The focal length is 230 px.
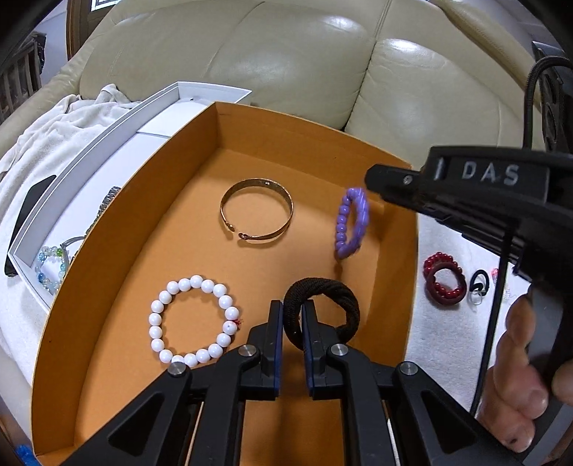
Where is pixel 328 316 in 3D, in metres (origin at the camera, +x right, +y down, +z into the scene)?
(0.030, 0.060, 0.155)

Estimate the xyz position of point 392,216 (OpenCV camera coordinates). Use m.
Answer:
(0.098, -0.016, 0.193)

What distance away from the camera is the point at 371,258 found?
7.43 inches

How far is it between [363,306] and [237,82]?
1.147 ft

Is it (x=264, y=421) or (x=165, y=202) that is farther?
(x=165, y=202)

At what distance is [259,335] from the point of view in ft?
0.300

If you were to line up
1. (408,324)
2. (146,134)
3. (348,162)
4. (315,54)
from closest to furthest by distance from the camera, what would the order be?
(408,324) → (348,162) → (146,134) → (315,54)

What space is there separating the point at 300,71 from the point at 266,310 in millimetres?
337

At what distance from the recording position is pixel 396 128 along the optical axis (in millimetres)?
294

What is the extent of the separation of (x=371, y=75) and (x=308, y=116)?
0.134 m

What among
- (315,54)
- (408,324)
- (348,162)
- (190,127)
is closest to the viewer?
(408,324)

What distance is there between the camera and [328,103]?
0.310 meters

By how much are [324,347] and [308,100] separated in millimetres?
337

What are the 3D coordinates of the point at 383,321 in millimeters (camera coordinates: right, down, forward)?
(65, 58, 133)

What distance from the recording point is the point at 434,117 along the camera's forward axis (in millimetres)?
265

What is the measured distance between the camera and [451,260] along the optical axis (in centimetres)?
20.9

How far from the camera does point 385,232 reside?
195 mm

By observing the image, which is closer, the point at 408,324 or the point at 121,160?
the point at 408,324

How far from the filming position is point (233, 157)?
0.229m

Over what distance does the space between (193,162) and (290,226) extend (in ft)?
0.367

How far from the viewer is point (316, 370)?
2.80 inches

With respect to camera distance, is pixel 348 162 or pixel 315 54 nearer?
pixel 348 162

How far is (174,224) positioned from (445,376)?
280mm
